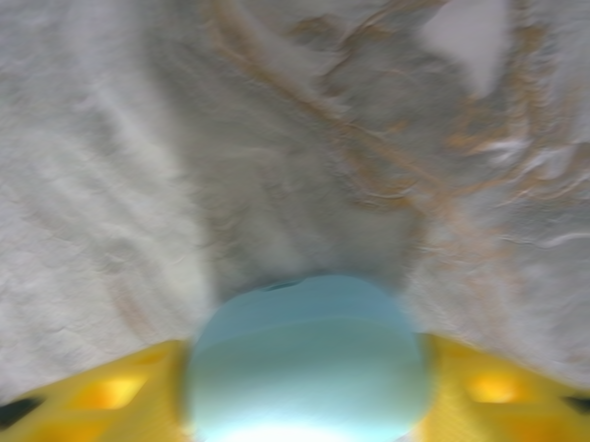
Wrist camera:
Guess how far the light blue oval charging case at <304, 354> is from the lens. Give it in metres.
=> 0.073 m
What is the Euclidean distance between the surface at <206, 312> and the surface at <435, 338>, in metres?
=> 0.062 m
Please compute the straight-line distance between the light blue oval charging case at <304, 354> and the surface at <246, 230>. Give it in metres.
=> 0.036 m
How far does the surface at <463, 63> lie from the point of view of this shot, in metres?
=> 0.080 m
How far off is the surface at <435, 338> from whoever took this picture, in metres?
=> 0.088 m
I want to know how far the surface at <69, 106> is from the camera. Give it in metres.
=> 0.084 m
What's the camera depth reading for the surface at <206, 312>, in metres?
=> 0.104 m
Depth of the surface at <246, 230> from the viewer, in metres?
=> 0.095 m
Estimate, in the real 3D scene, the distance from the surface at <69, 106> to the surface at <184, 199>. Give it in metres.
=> 0.034 m
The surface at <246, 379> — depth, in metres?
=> 0.075 m
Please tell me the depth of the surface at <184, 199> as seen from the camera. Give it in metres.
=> 0.092 m
